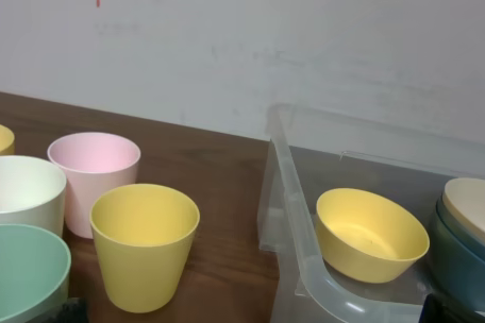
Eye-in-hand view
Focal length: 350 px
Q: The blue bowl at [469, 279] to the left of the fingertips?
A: No
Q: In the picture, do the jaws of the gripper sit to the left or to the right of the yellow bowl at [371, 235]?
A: Left
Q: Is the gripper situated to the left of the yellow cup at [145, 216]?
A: No
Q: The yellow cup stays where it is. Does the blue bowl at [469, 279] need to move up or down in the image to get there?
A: Up
